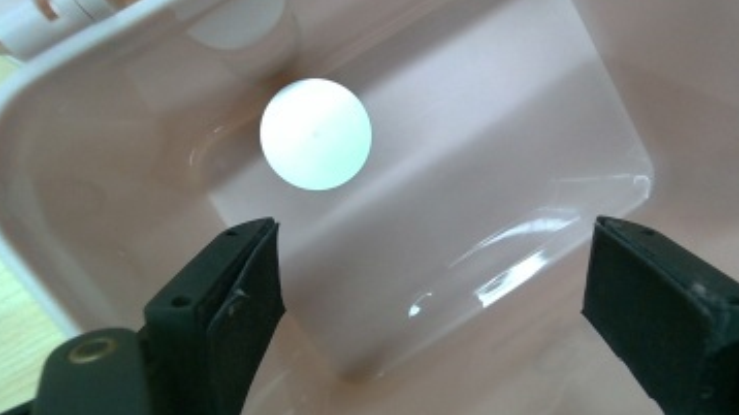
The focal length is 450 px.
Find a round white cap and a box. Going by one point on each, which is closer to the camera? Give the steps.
Round white cap: at (316, 133), depth: about 15.9 cm
Box: at (490, 226), depth: about 23.2 cm
Depths: 15.9 < 23.2
Answer: round white cap
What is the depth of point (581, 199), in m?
0.24
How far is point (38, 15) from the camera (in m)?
0.08
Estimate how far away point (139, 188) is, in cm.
15.1
